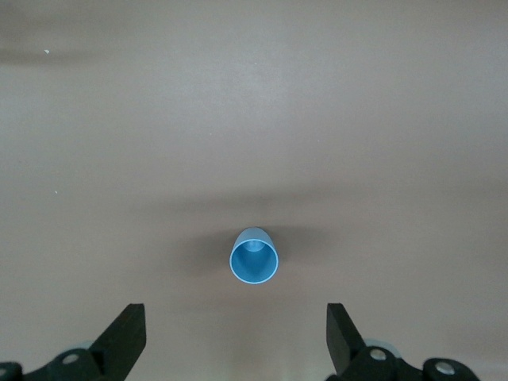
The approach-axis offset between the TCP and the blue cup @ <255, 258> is 41.3 centimeters.
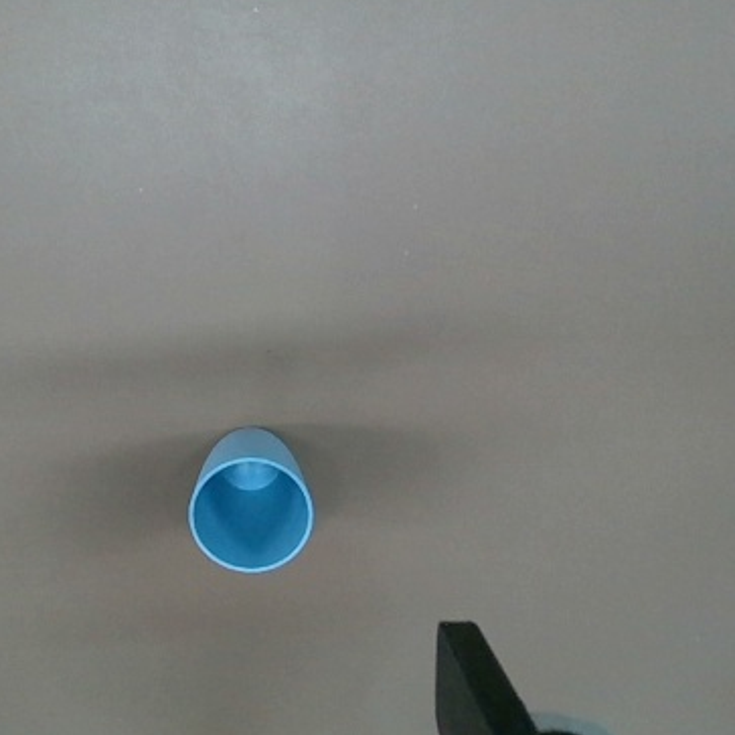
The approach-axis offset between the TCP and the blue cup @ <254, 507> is 41.4 centimeters.
